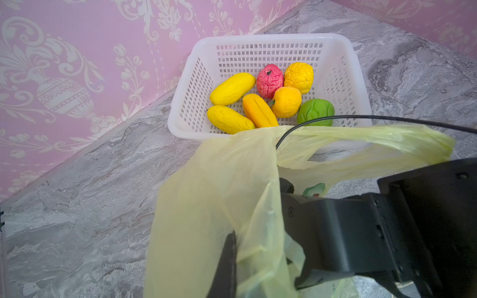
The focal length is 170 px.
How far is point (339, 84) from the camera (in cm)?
35.3
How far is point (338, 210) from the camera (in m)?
0.100
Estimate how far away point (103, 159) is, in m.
0.421
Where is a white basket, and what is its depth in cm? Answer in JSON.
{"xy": [222, 56], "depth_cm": 41.6}
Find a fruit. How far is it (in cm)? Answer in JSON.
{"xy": [298, 75], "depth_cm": 37.5}
